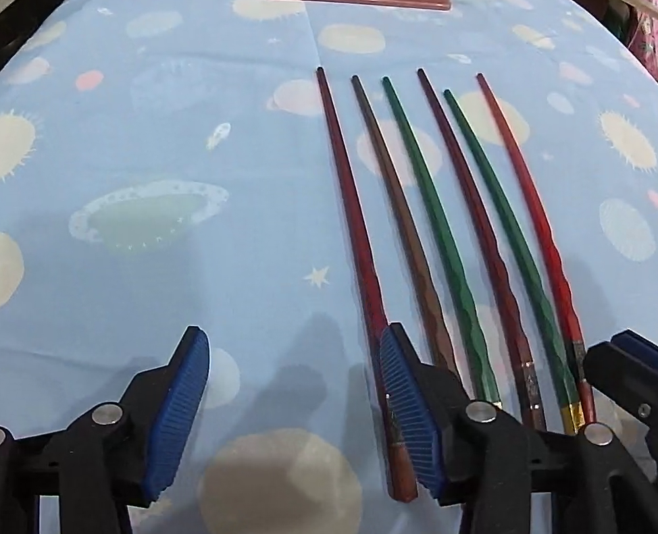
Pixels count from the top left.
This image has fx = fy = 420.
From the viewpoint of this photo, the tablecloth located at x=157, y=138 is 19.9 centimeters away.
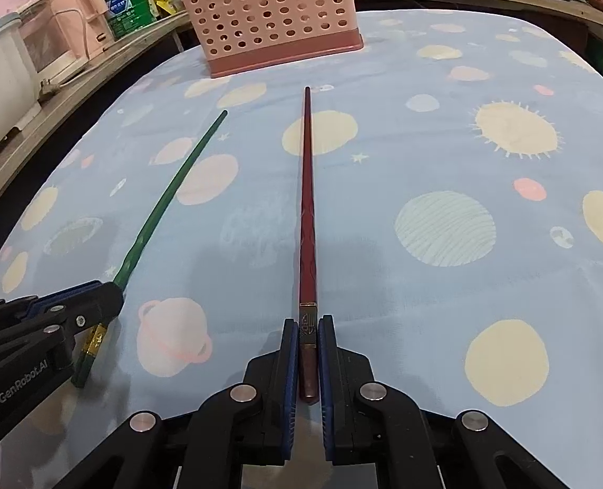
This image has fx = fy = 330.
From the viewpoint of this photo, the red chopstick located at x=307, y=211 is 16.5 centimeters away.
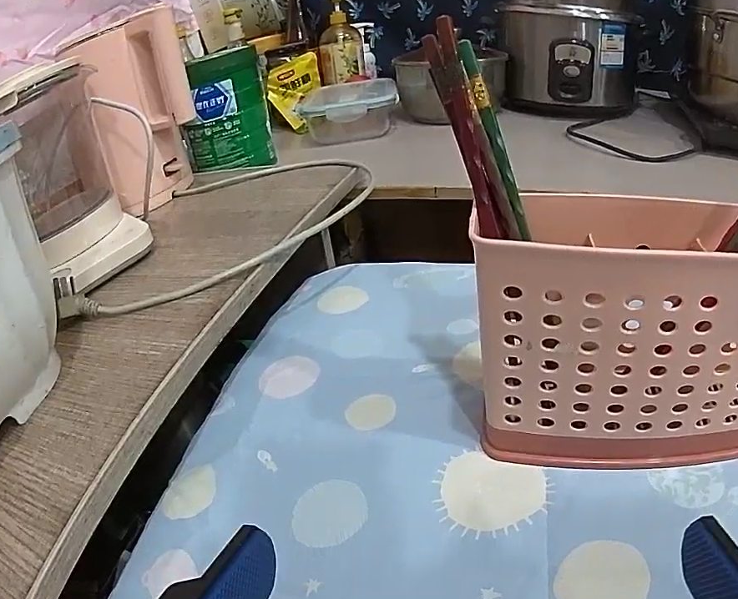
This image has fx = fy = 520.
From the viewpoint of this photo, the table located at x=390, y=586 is 23.6 centimeters away.
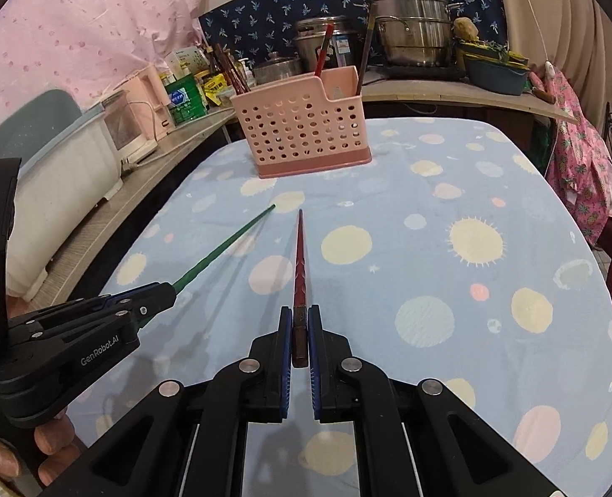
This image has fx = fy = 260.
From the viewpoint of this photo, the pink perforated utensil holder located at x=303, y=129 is 34.5 centimeters away.
